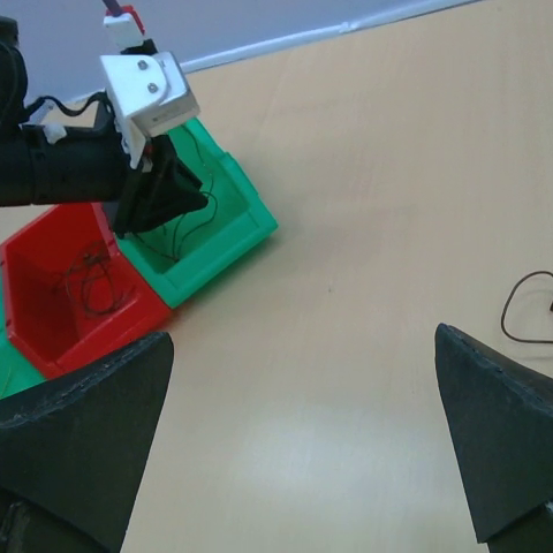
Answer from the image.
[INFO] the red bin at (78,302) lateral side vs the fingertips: Left
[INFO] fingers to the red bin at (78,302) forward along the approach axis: 21.6 centimetres
